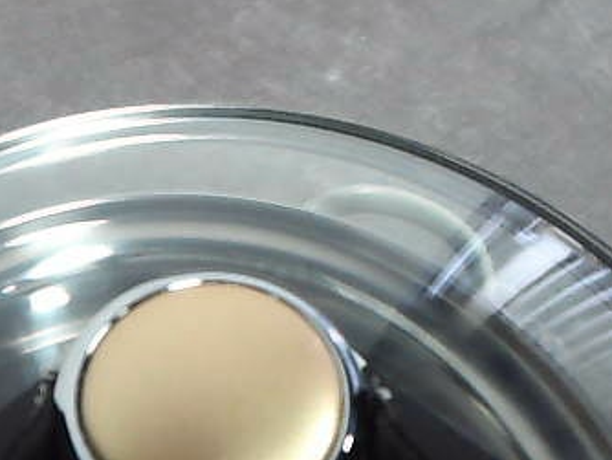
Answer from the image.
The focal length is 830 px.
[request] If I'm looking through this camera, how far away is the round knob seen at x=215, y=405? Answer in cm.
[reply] 10.9 centimeters
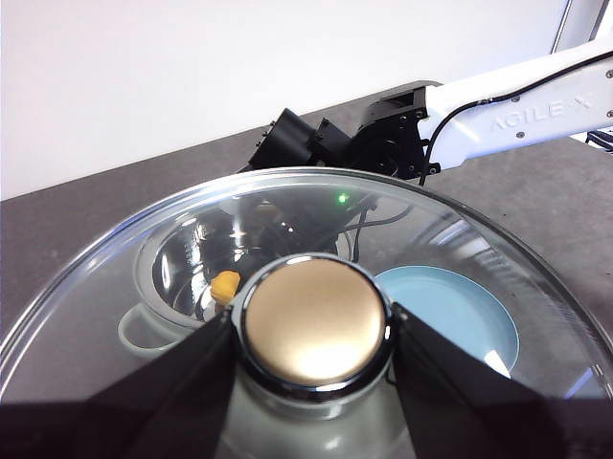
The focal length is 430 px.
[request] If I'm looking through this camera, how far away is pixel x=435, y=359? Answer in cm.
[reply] 9.4 centimeters
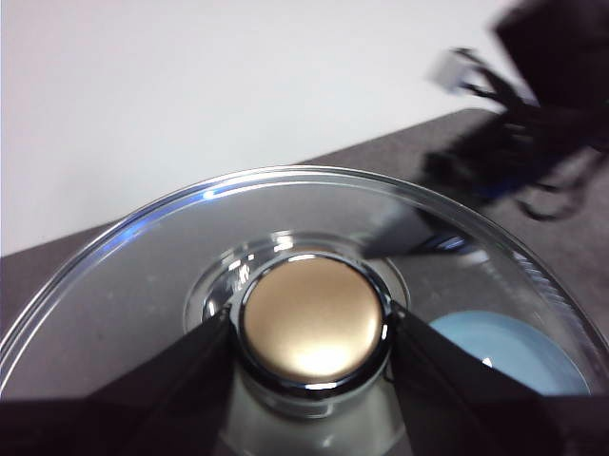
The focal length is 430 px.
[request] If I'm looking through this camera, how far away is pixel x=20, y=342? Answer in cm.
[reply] 16.5 centimeters
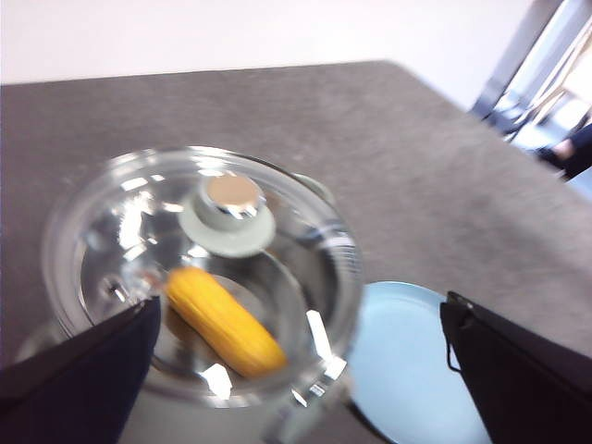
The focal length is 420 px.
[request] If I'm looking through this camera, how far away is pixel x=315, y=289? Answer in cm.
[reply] 40.8 centimeters
